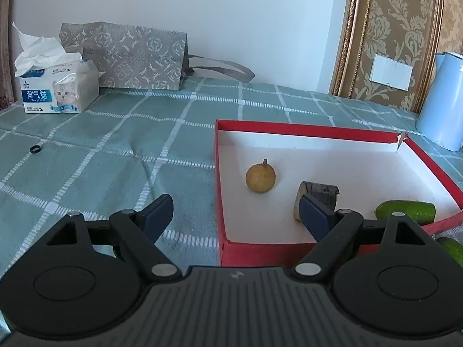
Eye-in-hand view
**In a top-to-bottom list of what's in the photo, would the round yellow fruit at pixel [260, 178] be placed after the tissue pack?**
Yes

**Pushing the tissue pack away from the round yellow fruit at pixel [260, 178]: left or right, camera view?**
Left

**Suppose two copies of the red box at pixel [305, 129] slid sideways at the same speed in opposite directions. Which way, left or right, is the one that exits the photo last going?**
Left

**Using the usual image convention with the origin at the top-left corner, which has a smaller row index: the tissue pack or the round yellow fruit at pixel [260, 178]?**
The tissue pack

**A bar sliding in from the right side of the image would reach which one last, the round yellow fruit at pixel [260, 178] or the tissue pack?**
The tissue pack

